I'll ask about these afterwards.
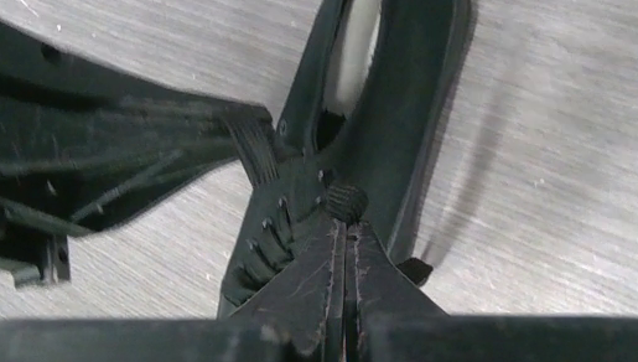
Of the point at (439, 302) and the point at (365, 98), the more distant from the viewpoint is the point at (439, 302).
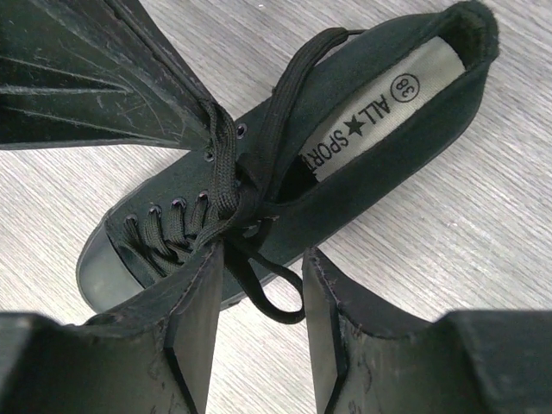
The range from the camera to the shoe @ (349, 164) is 15.1 cm.
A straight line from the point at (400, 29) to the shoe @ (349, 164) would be 5.2 cm long.
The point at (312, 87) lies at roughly 15.5 cm from the camera.
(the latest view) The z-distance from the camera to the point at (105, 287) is 21.3 cm.
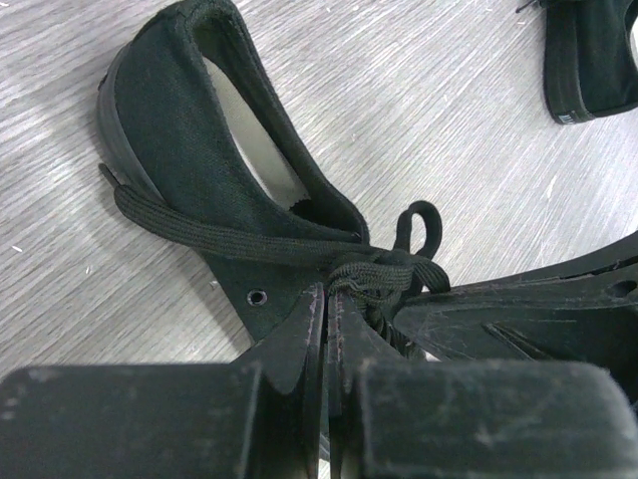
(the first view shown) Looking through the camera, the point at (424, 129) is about 24.3 cm away.
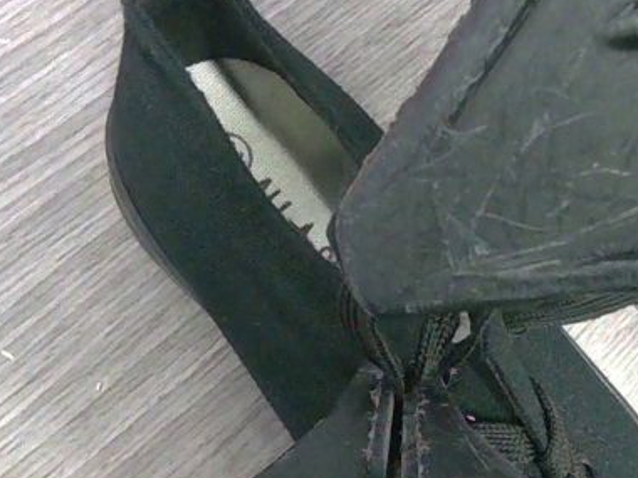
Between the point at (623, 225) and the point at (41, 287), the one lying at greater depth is the point at (41, 287).
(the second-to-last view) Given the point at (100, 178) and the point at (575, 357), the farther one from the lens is the point at (100, 178).
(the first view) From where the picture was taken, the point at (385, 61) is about 21.8 cm away.
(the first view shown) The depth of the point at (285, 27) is 30.2 cm.
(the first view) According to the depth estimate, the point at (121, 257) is 39.2 cm from the camera.
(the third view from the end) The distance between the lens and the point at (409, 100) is 13.6 cm.
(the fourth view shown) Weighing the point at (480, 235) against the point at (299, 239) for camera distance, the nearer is the point at (480, 235).
